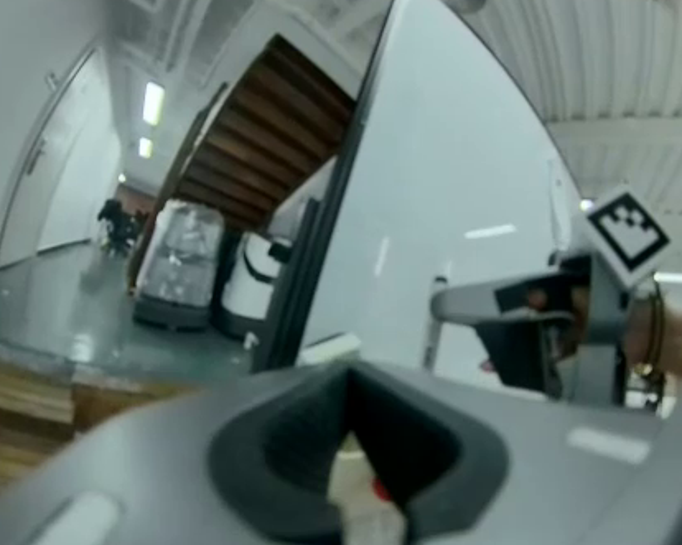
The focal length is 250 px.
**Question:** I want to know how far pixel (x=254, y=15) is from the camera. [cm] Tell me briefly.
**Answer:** About 123 centimeters.

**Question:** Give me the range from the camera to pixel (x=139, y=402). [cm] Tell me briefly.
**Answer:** About 106 centimeters.

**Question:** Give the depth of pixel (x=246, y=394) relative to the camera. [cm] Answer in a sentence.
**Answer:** I'd say 7 centimeters.

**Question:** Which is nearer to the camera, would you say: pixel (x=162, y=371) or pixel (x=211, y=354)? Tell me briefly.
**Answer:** Closer: pixel (x=162, y=371)

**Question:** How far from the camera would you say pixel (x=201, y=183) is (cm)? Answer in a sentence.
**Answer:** The depth is 246 centimeters.

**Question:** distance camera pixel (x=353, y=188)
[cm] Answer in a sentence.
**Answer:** It's about 29 centimeters away.

